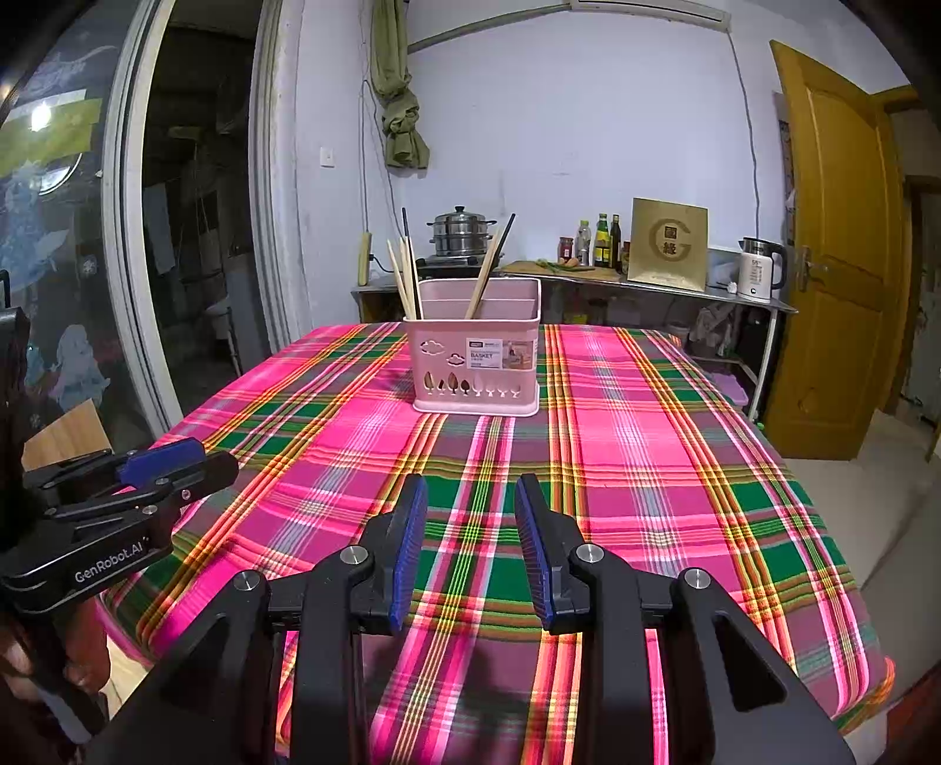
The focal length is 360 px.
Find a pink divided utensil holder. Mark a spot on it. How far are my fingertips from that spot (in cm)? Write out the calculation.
Where the fingertips would meet: pixel (471, 494), depth: about 12.9 cm
Pink divided utensil holder: pixel (469, 365), depth: about 38.7 cm
Forward = object depth - fingertip depth = 38.7 - 12.9 = 25.8 cm
Right of the fingertips: about 0.0 cm
Down from the fingertips: about -6.8 cm
Total distance = sqrt(forward^2 + right^2 + down^2) = sqrt(25.8^2 + 0.0^2 + (-6.8)^2) = 26.7 cm
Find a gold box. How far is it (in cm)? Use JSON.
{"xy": [668, 235], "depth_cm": 102.3}
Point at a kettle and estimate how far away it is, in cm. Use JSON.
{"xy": [756, 272], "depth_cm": 93.9}
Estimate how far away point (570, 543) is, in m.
0.083
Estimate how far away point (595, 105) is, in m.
1.205
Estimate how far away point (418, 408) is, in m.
0.422
